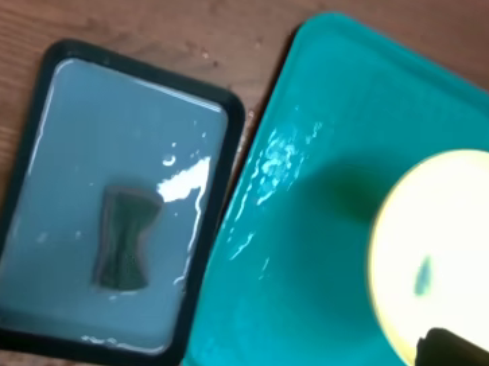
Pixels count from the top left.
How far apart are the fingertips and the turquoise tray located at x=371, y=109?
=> 44.8 cm
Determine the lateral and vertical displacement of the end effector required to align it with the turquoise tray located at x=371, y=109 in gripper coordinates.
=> 18.2 cm to the right, then 5.9 cm down
